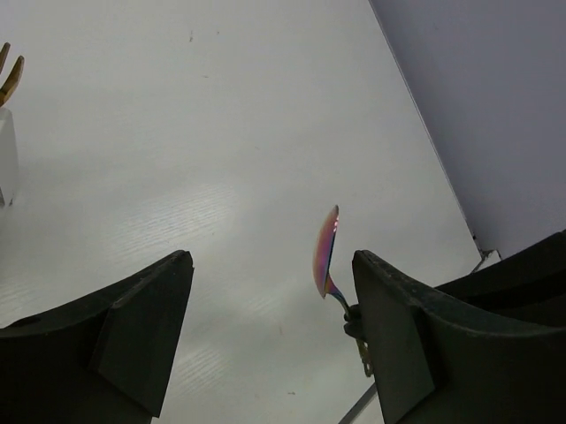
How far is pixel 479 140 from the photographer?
2.298 ft

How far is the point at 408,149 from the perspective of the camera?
651 mm

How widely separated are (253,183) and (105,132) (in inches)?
6.64

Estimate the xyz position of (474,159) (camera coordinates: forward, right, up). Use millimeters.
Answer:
(721, 397, 121)

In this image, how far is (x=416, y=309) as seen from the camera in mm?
81

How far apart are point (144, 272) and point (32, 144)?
10.59 inches

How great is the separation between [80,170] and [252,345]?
24.5cm

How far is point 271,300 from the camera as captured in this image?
1.317 ft

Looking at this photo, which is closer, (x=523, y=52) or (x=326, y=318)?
(x=326, y=318)

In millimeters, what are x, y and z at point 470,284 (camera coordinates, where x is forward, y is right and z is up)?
(185, 100, -37)

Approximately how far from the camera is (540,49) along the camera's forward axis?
586 millimetres

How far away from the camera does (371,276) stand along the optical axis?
120mm

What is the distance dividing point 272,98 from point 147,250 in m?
0.271

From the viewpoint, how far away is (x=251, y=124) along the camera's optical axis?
1.464 feet

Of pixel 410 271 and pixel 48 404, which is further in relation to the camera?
pixel 410 271

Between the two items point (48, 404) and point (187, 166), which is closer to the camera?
point (48, 404)

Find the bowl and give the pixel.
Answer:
(325,256)

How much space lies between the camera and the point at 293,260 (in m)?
0.434
